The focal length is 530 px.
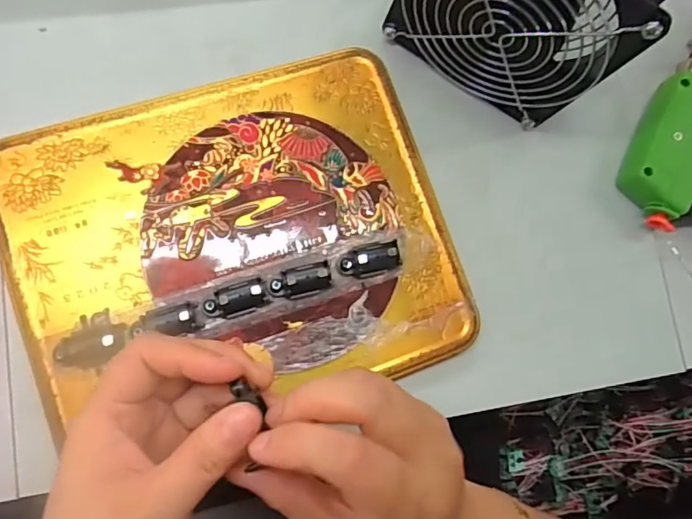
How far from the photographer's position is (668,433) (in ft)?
2.454

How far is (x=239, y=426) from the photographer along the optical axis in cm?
18.7

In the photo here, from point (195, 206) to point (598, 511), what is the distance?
0.739m

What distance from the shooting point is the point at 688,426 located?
747 millimetres

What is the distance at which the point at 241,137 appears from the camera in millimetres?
300

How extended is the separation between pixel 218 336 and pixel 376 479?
135 mm

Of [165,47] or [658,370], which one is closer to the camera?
[165,47]

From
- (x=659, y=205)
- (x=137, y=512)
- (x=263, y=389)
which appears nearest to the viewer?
(x=137, y=512)

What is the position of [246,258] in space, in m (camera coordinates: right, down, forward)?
(-0.056, -0.001, 0.290)

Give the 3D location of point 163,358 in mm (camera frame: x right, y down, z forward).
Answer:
(-69, 37, 195)

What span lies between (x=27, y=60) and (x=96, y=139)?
0.070 meters

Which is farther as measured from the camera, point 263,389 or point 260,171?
point 260,171

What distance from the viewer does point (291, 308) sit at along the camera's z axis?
0.291 metres

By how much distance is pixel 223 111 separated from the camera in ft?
0.991

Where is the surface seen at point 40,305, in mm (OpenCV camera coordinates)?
(-160, 24, 269)

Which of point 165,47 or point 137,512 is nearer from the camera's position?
point 137,512

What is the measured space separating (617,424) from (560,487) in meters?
0.119

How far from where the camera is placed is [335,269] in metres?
0.299

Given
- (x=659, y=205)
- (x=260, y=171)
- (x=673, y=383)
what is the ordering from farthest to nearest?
1. (x=673, y=383)
2. (x=659, y=205)
3. (x=260, y=171)

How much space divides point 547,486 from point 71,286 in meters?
0.662

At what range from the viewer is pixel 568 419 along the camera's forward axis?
743mm

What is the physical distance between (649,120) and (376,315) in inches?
8.85

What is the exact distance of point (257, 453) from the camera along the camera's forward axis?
7.26 inches
